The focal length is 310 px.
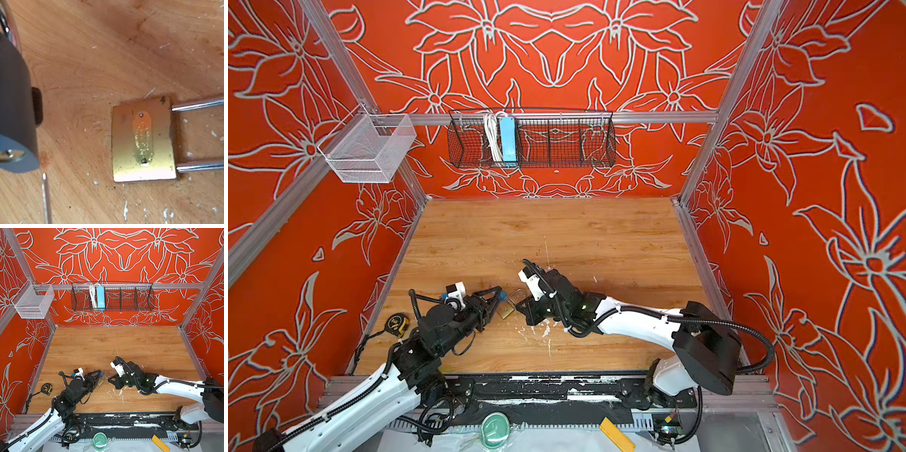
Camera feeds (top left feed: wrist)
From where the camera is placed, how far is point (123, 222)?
9.13 inches

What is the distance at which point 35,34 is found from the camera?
1.109 ft

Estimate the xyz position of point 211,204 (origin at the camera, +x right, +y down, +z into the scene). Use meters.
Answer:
(0.062, 0.056, 0.214)

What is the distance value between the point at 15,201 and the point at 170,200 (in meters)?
0.14

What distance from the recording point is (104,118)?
26.7cm

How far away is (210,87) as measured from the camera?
239 mm

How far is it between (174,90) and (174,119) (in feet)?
0.08

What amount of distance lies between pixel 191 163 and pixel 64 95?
133 millimetres

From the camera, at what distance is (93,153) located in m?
0.26

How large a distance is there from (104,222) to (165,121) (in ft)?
0.28

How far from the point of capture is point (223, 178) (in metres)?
0.22

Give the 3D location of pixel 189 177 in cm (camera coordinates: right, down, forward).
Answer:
(5.1, 4.2, 22.5)

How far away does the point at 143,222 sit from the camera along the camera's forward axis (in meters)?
0.23

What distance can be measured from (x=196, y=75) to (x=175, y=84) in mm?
16

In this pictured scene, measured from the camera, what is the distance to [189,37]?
0.26 meters

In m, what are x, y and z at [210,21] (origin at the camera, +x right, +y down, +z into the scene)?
(0.074, -0.066, 0.257)

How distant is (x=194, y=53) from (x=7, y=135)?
7.85 inches

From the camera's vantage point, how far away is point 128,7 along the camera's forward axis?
0.967 ft

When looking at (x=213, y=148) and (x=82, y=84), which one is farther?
(x=82, y=84)
